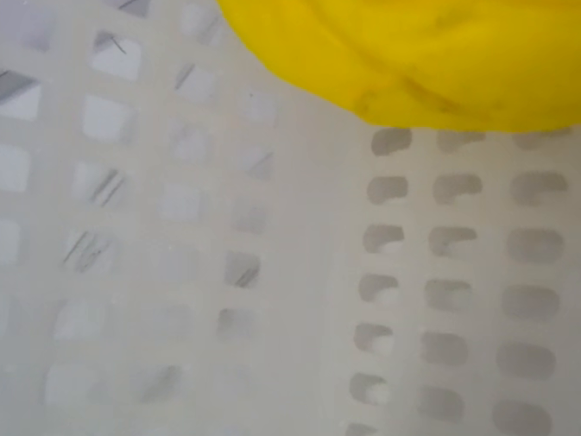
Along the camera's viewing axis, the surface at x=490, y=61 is 0.066 m out.
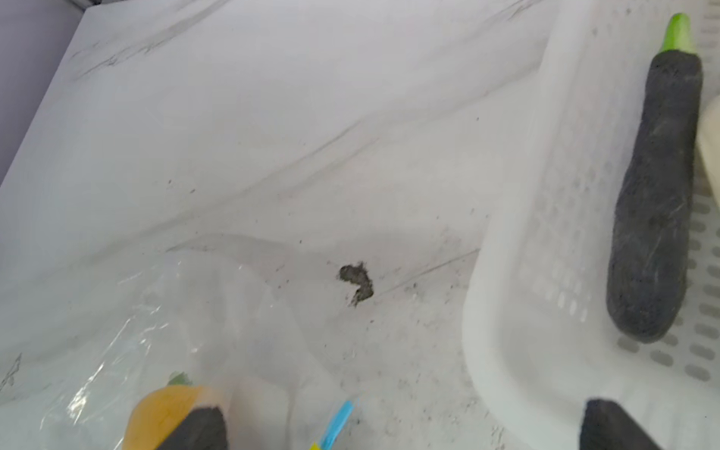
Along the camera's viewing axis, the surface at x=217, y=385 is 0.398 m out.
